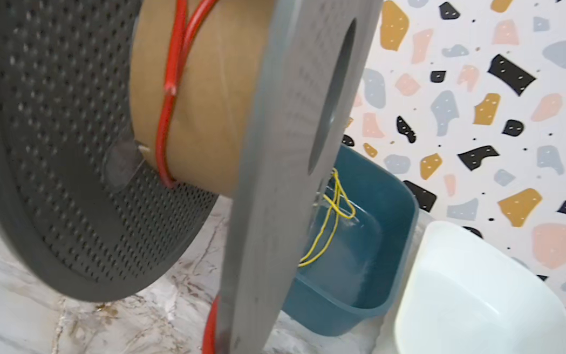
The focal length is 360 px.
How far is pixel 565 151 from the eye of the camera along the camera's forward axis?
524 millimetres

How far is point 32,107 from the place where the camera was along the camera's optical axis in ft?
0.272

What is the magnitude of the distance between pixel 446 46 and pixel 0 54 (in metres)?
0.564

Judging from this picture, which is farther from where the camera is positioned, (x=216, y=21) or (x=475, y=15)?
(x=475, y=15)

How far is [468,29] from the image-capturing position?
1.743 feet

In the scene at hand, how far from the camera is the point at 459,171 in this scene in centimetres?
58.8

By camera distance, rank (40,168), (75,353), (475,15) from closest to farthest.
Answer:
(40,168)
(75,353)
(475,15)

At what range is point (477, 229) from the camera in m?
0.600

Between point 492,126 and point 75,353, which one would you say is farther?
point 492,126

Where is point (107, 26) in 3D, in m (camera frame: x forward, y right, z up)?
(0.100, -0.050, 0.040)

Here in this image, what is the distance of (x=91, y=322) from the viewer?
10.75 inches

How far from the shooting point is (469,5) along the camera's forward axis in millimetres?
523

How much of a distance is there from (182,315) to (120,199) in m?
0.219

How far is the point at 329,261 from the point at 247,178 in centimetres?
39.4

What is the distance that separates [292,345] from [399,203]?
237 mm

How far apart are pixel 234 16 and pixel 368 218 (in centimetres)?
43.8

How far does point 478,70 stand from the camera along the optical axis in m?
0.540

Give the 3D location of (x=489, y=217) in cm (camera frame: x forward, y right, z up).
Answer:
(58.8, 29.1, -5.9)

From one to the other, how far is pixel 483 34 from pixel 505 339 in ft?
1.145

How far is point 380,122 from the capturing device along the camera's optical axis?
0.622 m

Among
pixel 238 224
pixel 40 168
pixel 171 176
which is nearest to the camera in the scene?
pixel 238 224

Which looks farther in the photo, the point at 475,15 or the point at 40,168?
the point at 475,15

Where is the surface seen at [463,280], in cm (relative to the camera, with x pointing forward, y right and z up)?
(48.9, 21.7, -12.3)
